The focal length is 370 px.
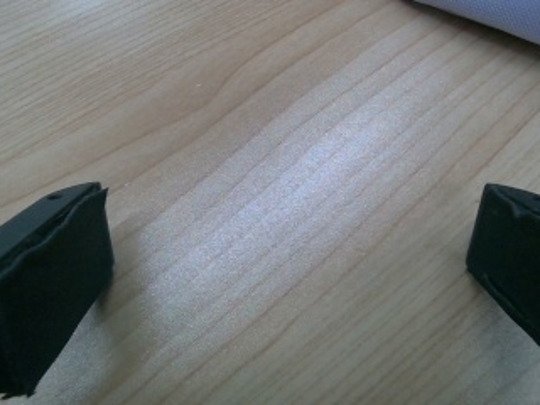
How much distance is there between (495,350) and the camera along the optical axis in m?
0.091

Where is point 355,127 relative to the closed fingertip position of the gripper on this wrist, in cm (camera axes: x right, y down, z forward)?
(1.7, -2.5, 0.2)

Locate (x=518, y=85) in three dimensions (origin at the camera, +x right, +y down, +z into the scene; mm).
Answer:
(82, -39, 121)

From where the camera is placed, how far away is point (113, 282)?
0.095 meters

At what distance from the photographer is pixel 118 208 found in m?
0.103

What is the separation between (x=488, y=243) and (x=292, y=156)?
2.19 inches

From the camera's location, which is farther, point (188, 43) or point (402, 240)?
point (188, 43)

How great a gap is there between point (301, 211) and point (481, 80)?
0.077 metres

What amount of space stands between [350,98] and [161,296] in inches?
3.24

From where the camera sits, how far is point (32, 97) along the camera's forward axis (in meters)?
0.116

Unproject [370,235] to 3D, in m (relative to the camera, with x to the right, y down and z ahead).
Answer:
(0.028, 0.009, 0.101)

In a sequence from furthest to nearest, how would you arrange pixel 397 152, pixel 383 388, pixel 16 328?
pixel 397 152 → pixel 383 388 → pixel 16 328

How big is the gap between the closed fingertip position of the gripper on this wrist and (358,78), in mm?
48

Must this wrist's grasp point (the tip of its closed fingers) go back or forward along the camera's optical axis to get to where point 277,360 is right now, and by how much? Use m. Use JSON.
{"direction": "back", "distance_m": 0.023}

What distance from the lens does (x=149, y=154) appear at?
109mm

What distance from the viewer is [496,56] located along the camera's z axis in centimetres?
12.5

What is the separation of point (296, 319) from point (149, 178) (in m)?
0.057

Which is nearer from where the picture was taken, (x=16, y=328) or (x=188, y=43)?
(x=16, y=328)

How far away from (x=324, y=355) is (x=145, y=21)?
4.84 inches

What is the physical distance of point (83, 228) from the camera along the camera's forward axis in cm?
7.3

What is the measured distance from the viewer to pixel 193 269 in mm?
97

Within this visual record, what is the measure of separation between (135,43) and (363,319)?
4.49 inches

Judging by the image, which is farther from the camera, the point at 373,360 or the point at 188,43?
the point at 188,43

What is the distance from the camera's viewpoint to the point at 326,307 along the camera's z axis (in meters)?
0.094

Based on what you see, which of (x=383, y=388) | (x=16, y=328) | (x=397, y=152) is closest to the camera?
(x=16, y=328)

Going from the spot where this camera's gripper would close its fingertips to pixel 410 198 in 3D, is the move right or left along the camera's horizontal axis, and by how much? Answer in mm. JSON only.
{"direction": "right", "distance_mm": 32}

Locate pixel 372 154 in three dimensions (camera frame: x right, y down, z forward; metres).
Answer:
(0.031, -0.014, 0.110)
